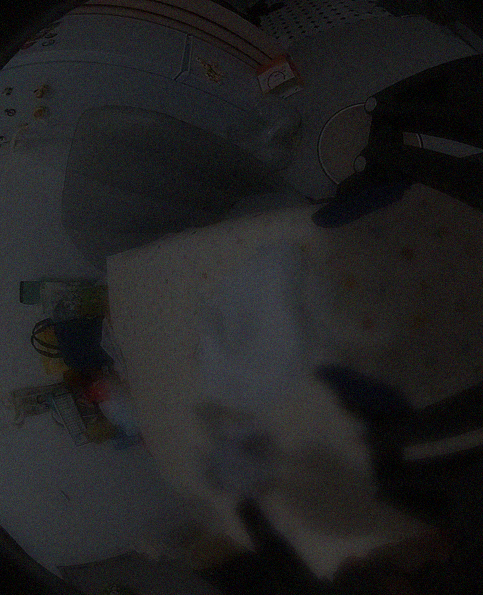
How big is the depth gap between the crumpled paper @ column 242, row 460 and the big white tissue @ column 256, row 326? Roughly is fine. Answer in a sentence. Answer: Relative to the big white tissue @ column 256, row 326, the crumpled paper @ column 242, row 460 is further back by 2 cm.
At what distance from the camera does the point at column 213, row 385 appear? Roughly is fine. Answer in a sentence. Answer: The distance from the camera to the point at column 213, row 385 is 14 cm.
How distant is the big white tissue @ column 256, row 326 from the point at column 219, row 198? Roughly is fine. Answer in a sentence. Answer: The real-world distance between the point at column 219, row 198 and the big white tissue @ column 256, row 326 is approximately 51 cm.
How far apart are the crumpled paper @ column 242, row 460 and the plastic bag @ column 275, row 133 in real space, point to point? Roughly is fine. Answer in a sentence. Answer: The plastic bag @ column 275, row 133 lies at a distance from the crumpled paper @ column 242, row 460 of about 102 cm.
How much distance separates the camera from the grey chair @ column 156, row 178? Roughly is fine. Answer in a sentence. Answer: The range from the camera to the grey chair @ column 156, row 178 is 43 cm.
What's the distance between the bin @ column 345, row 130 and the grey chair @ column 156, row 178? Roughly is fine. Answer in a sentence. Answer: The segment joining the bin @ column 345, row 130 and the grey chair @ column 156, row 178 has a length of 47 cm.
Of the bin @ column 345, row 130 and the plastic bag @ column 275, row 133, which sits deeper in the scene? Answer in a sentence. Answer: Of the bin @ column 345, row 130 and the plastic bag @ column 275, row 133, the more distant from the viewpoint is the plastic bag.
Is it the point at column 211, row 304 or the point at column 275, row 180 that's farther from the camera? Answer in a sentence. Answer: Between the point at column 211, row 304 and the point at column 275, row 180, the more distant from the lens is the point at column 275, row 180.
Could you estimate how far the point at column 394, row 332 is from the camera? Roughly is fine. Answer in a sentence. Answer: In this image, the depth of the point at column 394, row 332 is roughly 11 cm.
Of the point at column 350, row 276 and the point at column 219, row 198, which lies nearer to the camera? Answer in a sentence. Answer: Comparing the point at column 350, row 276 with the point at column 219, row 198, the nearer to the camera is the point at column 350, row 276.
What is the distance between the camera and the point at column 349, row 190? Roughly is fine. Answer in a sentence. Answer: From the lens, the point at column 349, row 190 is about 8 cm away.
